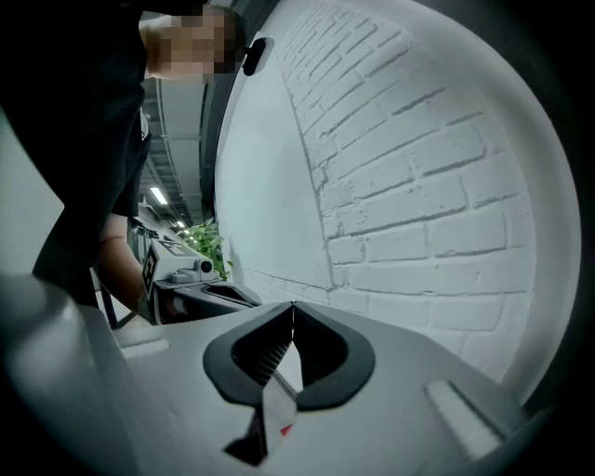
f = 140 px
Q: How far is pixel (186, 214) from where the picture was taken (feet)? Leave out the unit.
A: 12.2
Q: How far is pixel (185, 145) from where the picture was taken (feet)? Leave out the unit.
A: 5.3
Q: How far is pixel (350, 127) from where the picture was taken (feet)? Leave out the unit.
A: 0.9
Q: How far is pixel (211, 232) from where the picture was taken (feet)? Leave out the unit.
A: 4.4
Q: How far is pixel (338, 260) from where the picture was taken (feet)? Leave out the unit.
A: 1.1
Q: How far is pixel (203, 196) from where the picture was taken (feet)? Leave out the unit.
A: 10.0
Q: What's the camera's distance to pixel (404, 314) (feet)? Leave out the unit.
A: 0.7
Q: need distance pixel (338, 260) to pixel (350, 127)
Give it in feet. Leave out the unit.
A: 1.0
